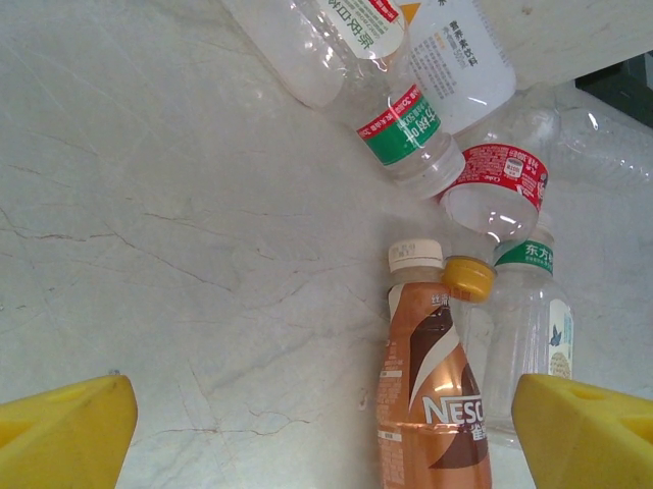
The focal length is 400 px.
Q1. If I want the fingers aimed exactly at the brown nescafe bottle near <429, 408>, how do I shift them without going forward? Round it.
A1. Adjust 2 inches to the right and 3 inches down.

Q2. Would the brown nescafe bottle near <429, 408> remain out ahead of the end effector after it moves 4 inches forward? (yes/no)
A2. no

